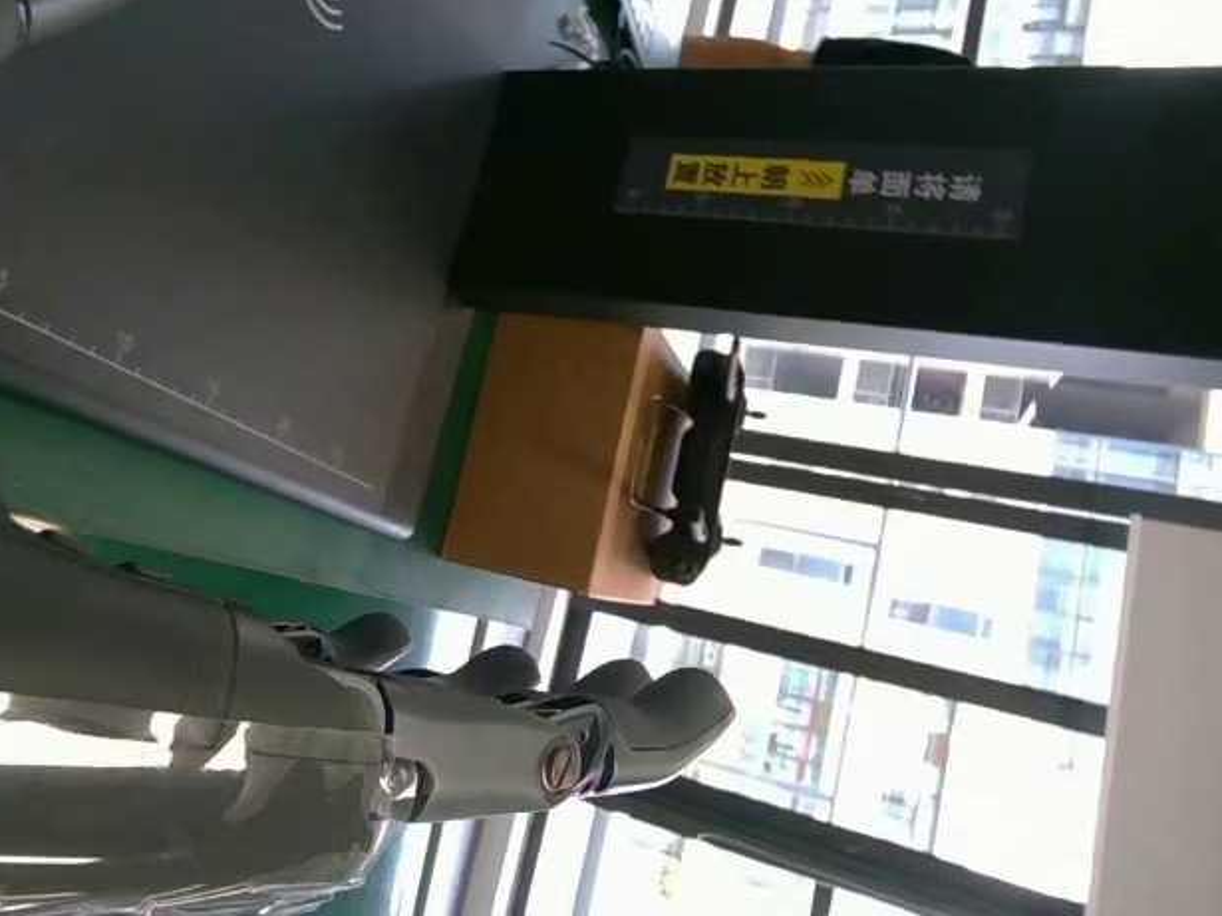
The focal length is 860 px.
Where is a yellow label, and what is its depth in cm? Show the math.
Position in the image: (702, 171)
Edges: (668, 170), (843, 181)
Span in pixels = sqrt((843 - 668)^2 + (181 - 170)^2) = 175 px
Physical span ≈ 9.3 cm
Distance from the camera = focal length * physical span / span in pixels = 860 * 9.3 / 175 = 45.7 cm
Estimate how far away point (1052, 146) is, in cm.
40.6
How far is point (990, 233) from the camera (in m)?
0.407
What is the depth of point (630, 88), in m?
0.507
